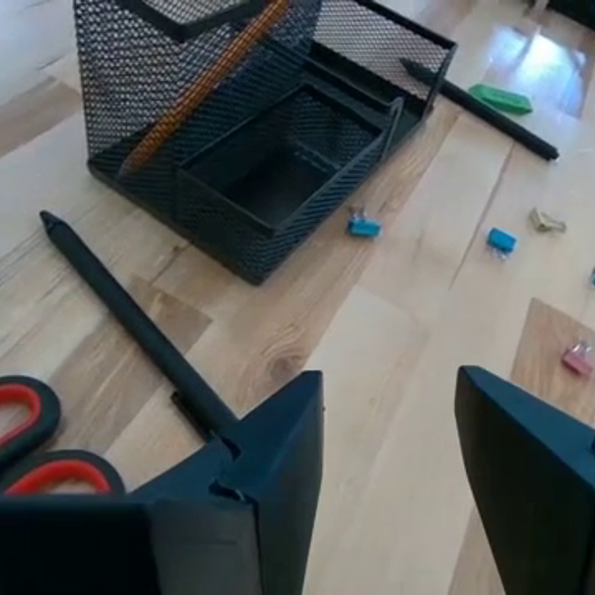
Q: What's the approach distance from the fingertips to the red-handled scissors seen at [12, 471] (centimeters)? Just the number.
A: 4.5
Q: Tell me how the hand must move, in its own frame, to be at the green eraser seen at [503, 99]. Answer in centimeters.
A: right: 11.1 / up: 6.2 / forward: 34.3
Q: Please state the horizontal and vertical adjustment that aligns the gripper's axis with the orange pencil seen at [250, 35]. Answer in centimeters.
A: left: 5.0 / up: 8.5
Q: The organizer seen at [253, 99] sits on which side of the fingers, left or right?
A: left
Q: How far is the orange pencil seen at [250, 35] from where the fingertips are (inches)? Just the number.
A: 7.2
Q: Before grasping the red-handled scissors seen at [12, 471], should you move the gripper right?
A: no
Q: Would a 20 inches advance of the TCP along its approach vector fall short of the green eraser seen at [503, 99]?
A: no
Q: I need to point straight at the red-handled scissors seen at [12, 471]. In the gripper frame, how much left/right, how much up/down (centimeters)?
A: left: 11.7 / down: 5.4
